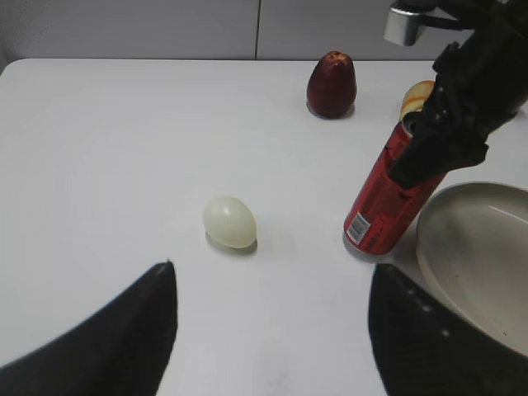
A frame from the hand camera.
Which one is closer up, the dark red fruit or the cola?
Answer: cola
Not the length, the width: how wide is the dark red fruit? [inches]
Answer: 2.5
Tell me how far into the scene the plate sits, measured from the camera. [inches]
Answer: 15.7
